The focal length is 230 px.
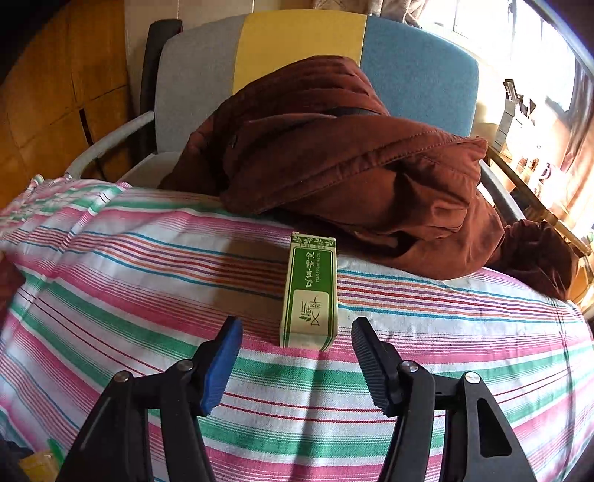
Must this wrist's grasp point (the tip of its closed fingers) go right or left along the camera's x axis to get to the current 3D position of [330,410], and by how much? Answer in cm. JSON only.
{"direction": "right", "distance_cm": 2.0}

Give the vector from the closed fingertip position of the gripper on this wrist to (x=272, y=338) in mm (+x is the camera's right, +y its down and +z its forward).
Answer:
(-16, 14, 12)

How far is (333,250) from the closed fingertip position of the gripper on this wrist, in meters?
0.05

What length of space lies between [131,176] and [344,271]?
860 mm

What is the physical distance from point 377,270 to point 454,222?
0.07 metres

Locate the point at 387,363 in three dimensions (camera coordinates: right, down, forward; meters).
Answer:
(0.034, 0.039, 0.074)

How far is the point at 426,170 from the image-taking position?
0.12 metres

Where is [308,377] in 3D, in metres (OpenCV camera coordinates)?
(0.007, 0.072, 0.128)

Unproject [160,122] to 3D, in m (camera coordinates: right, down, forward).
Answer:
(-0.538, -0.548, 0.665)

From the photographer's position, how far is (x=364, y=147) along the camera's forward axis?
0.348ft

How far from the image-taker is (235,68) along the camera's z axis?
507 mm

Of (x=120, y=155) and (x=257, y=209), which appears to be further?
(x=120, y=155)

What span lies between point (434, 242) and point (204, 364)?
17.6 centimetres

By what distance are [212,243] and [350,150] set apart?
0.440ft

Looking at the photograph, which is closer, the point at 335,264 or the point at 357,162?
the point at 357,162

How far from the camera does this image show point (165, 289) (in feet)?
0.51

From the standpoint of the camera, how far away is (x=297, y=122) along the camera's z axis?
0.11 metres

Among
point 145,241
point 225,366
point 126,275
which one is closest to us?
point 225,366

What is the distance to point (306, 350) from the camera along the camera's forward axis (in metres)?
0.14

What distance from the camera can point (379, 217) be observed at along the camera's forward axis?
0.14 metres

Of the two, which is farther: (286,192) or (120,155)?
(120,155)

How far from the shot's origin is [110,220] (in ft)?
0.65

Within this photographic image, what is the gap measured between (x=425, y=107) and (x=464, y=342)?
64.0 cm

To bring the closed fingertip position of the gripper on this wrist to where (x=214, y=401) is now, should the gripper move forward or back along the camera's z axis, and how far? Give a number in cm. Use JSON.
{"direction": "back", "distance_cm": 6.4}

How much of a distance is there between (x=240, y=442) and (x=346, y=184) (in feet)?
0.54

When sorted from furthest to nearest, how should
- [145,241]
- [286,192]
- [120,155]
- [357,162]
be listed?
[120,155] > [145,241] > [286,192] > [357,162]

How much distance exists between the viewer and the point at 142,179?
625mm
